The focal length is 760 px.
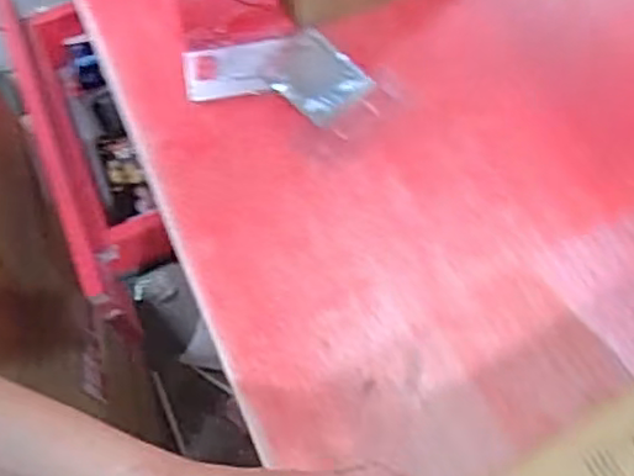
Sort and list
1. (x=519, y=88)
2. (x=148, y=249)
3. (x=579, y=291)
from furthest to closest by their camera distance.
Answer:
(x=148, y=249) → (x=519, y=88) → (x=579, y=291)

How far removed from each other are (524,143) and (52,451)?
0.500 m

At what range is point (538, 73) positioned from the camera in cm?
75.0

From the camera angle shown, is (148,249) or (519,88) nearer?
(519,88)

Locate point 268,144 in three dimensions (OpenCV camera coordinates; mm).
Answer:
(-49, -93, 739)

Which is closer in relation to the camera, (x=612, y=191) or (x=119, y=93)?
(x=612, y=191)

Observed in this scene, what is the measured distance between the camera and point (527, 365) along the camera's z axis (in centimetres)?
65.1

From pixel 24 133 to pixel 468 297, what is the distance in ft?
1.861

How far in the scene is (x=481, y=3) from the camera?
31.08 inches

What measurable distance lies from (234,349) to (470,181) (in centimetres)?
26.3

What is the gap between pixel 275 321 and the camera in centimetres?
67.5

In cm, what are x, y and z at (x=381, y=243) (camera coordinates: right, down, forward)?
(5.8, 0.3, 69.7)

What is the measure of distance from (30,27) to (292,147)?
16.50 inches

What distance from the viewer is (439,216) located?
2.304ft

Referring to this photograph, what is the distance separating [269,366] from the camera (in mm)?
658

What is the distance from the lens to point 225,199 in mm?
724

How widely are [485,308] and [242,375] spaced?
21.5cm

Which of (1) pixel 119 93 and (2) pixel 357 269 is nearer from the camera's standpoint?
(2) pixel 357 269

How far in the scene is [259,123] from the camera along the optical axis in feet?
2.462

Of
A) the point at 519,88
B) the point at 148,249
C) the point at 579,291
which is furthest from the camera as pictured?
the point at 148,249

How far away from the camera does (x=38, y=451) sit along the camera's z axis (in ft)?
1.335

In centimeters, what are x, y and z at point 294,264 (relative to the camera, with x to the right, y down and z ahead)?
(-2.1, 2.1, 69.4)

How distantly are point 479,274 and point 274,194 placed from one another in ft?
0.659
